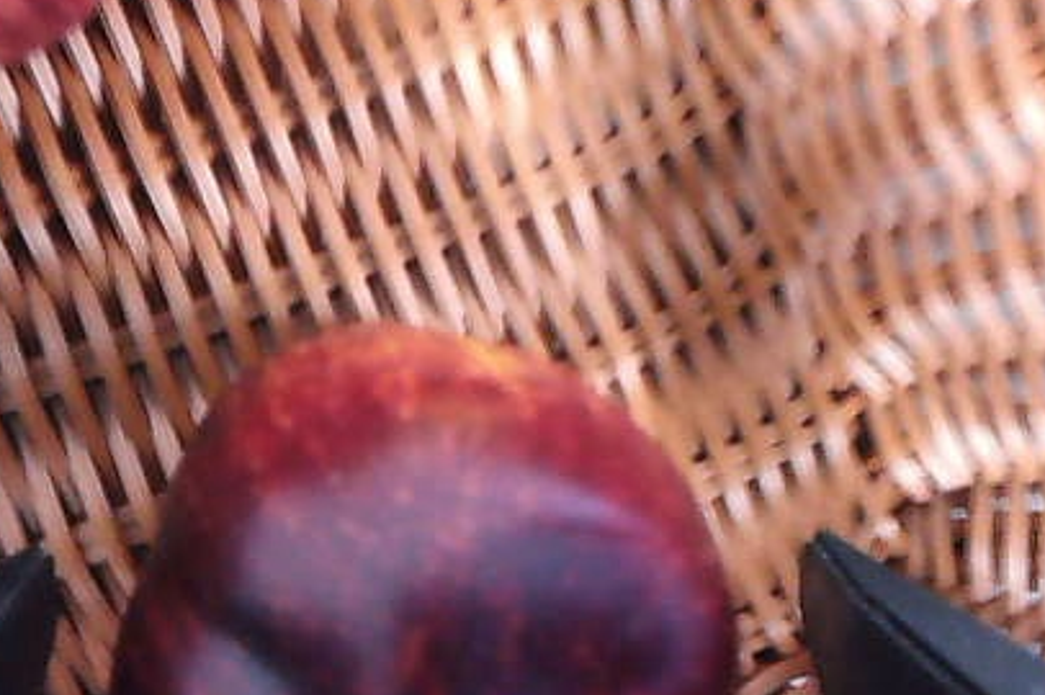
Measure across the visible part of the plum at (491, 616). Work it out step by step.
Real span ≈ 5.4 cm
Endpoints: (124, 616), (729, 616)
Span in pixels = 729 − 124 = 605 px
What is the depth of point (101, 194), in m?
0.149
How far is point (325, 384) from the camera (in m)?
0.104
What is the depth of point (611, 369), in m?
0.157
